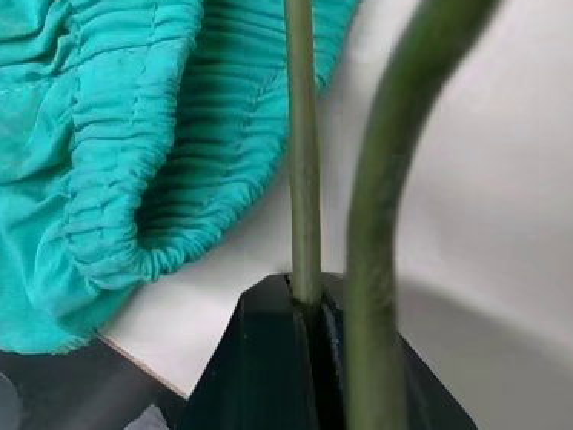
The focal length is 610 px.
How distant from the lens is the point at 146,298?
12.2 centimetres

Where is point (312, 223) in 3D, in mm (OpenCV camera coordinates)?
(3, 1, 84)

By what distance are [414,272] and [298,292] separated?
0.036 meters

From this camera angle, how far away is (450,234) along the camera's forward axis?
110 millimetres

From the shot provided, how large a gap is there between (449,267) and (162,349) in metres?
0.059

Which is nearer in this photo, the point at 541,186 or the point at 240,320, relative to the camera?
the point at 240,320

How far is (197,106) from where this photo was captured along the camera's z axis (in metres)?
0.106

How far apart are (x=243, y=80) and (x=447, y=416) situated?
65mm

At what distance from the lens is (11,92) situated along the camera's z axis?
116 millimetres

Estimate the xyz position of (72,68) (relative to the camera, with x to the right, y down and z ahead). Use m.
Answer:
(-0.040, -0.027, 0.111)

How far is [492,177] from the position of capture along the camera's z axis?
0.108 metres

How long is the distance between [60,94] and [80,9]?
16mm

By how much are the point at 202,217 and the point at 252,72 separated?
0.089 ft

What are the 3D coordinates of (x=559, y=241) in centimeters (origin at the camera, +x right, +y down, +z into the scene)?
(4.6, 0.5, 10.6)

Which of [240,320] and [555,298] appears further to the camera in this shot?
[555,298]

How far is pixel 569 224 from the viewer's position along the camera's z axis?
0.106 m

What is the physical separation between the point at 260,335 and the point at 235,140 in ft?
0.143

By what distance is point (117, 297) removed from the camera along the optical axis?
0.377 feet

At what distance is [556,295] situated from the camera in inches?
4.21

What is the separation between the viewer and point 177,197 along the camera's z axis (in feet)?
0.346
